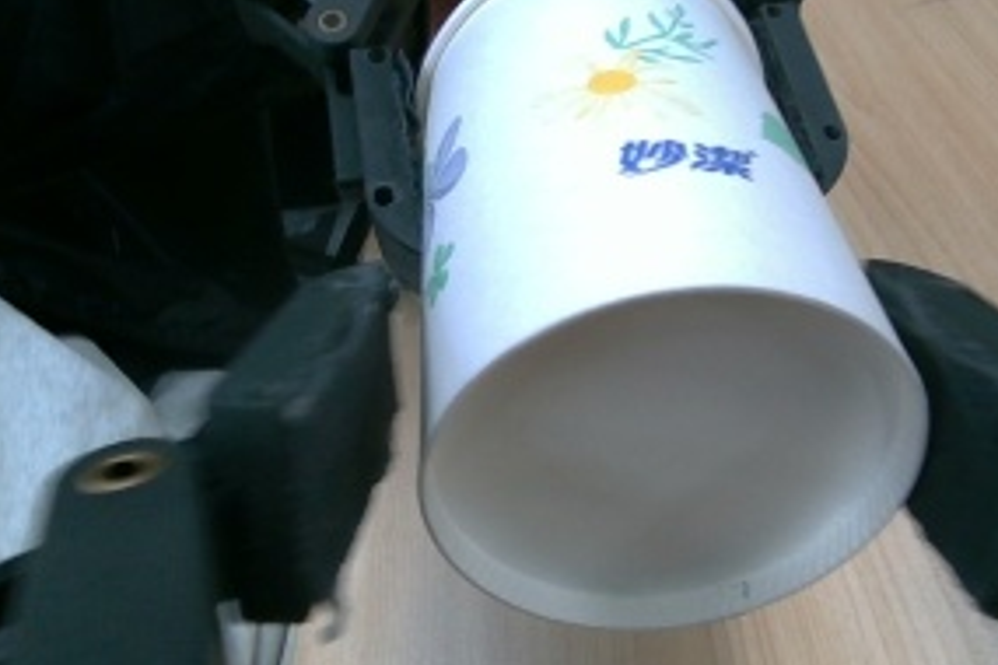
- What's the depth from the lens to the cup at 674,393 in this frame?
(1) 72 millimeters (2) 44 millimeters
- 1
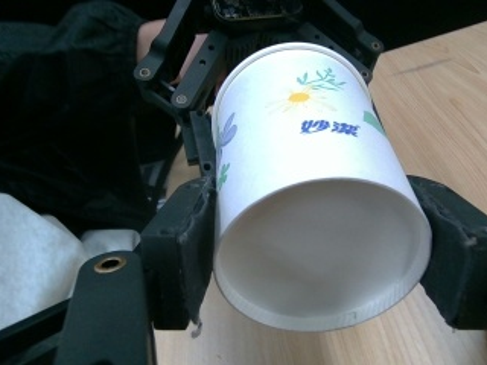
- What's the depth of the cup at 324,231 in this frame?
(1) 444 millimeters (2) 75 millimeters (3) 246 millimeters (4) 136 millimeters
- 2
